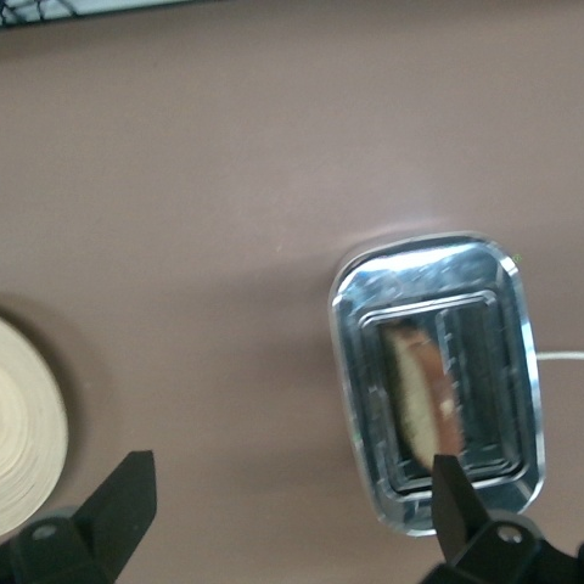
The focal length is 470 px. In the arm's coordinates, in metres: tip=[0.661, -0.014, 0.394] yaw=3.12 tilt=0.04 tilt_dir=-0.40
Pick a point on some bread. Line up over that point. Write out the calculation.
Bread: pixel (419, 392)
Spot straight below the gripper: (331, 310)
Offset right in the image ≈ 0.075 m
Offset up in the image ≈ -0.041 m
Image right, in the arm's axes = (cos(yaw), sin(yaw)) = (cos(3.12), sin(3.12)) = (-1.000, 0.022)
Image up, in the arm's axes = (-sin(yaw), cos(yaw)) = (-0.022, -1.000)
Move = offset right · image right + offset up · image up = 0.075 · (-1.000, 0.022) + (-0.041) · (-0.022, -1.000) = (-0.074, 0.043) m
Target = tip + move = (0.661, -0.014) + (-0.074, 0.043) = (0.587, 0.029) m
Distance to move = √((-0.074)² + 0.043²) = 0.086 m
Already lined up (within 0.02 m)? 0.086 ≥ 0.02, so no
